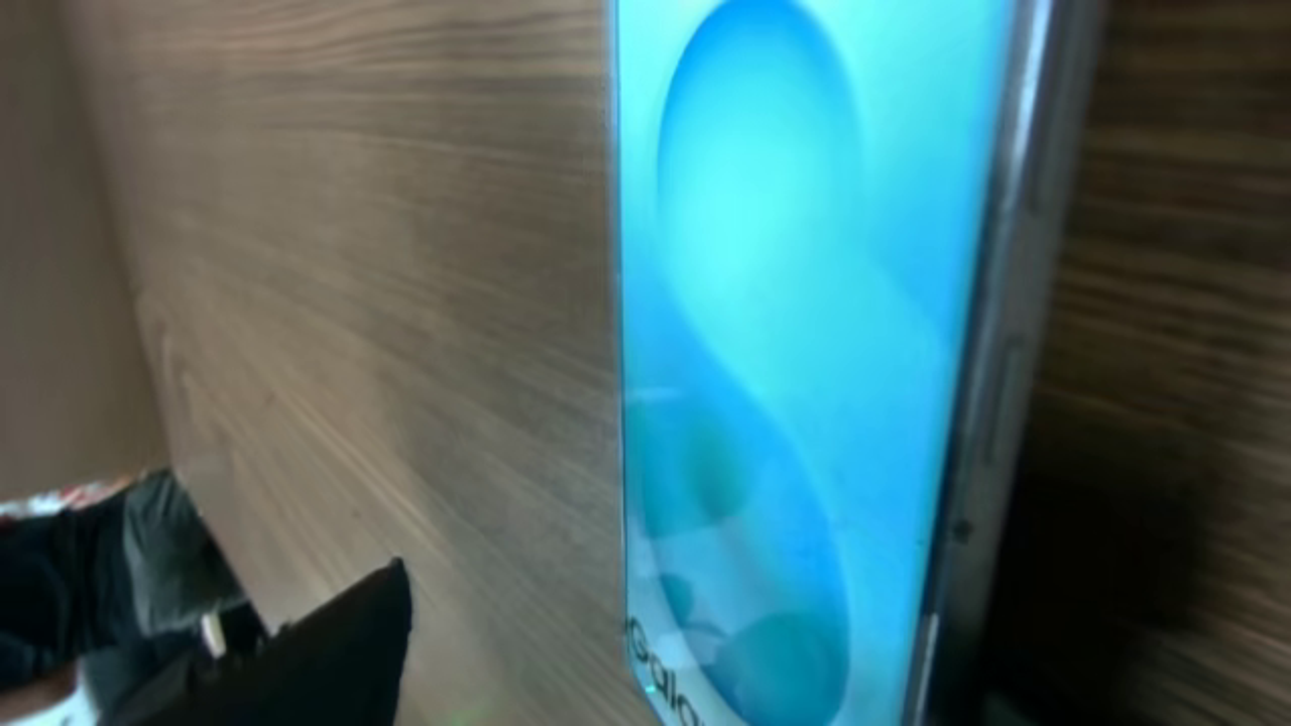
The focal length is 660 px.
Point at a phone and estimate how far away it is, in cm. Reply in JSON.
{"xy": [850, 130], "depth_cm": 6.5}
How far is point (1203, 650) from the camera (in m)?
0.069
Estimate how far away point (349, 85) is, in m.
0.184
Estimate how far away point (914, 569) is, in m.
0.069
